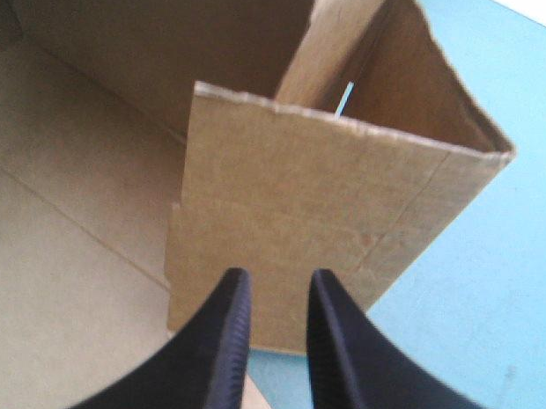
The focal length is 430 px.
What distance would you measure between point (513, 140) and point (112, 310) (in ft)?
1.150

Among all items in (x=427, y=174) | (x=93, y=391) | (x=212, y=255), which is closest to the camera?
(x=427, y=174)

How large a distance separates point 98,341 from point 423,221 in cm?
21.1

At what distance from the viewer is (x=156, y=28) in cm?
26.3

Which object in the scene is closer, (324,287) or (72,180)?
(324,287)

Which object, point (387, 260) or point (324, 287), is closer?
point (324, 287)

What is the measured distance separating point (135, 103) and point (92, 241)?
11.5 centimetres

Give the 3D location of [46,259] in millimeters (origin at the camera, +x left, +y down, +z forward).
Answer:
(148, 35, 289)

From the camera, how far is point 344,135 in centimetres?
13.5

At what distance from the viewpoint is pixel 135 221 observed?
30.7 cm

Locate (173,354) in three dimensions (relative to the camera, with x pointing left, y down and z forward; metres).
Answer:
(0.017, 0.026, 0.078)

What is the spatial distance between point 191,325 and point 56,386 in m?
0.218

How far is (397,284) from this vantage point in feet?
1.030

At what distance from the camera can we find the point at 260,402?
0.271 metres

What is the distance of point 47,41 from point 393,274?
1.064 feet

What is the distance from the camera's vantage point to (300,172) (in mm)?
149

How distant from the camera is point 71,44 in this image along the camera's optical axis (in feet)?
1.088

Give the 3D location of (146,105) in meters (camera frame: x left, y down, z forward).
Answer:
(0.098, -0.077, 0.336)

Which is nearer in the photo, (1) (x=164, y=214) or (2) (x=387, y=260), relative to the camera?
(2) (x=387, y=260)

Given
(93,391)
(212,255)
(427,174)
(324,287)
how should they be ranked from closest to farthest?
(324,287) → (427,174) → (212,255) → (93,391)

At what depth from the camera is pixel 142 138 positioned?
33.5 centimetres

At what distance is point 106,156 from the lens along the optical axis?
325 millimetres

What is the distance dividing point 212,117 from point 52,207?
0.221 meters
